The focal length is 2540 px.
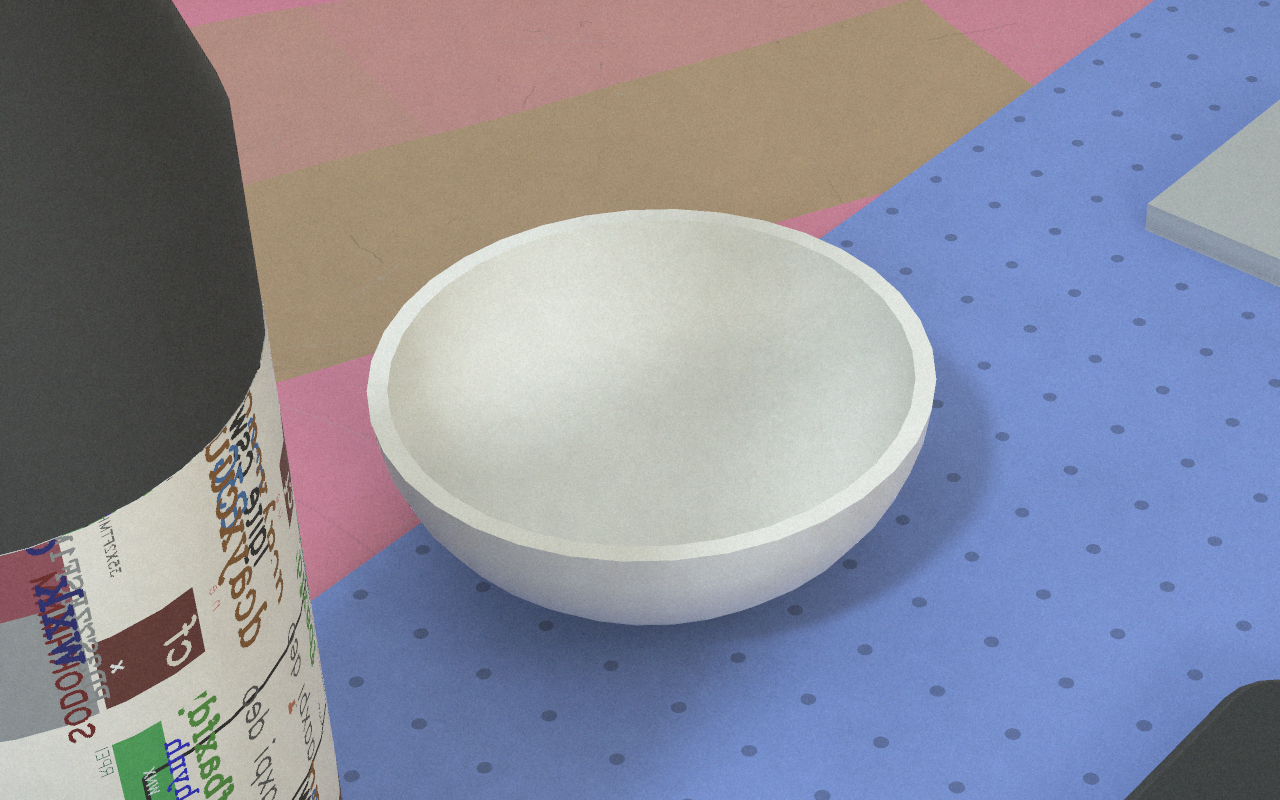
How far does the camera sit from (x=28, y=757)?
23.4 cm

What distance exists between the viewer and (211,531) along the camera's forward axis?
0.769ft

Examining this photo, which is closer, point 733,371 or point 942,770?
point 942,770

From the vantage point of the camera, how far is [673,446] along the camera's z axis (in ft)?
1.315

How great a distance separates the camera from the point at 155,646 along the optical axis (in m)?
0.234

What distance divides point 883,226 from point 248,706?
0.747 feet

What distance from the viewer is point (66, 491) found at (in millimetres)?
219

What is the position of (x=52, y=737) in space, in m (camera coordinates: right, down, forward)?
(-0.054, 0.031, 0.233)

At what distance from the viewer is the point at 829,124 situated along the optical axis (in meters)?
0.481

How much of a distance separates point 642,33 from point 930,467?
14.5 centimetres

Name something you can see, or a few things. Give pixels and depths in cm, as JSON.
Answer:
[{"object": "bowl", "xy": [652, 411], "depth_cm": 40.7}]

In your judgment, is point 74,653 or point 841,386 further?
point 841,386

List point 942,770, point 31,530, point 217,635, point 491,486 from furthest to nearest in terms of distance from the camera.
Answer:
point 491,486 → point 942,770 → point 217,635 → point 31,530

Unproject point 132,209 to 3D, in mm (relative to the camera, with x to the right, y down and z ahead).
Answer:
(-42, -16, 212)

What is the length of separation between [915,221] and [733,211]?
33 millimetres

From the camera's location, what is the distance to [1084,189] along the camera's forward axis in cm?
46.0

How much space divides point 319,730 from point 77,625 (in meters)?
0.047

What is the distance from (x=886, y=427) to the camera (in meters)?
0.382
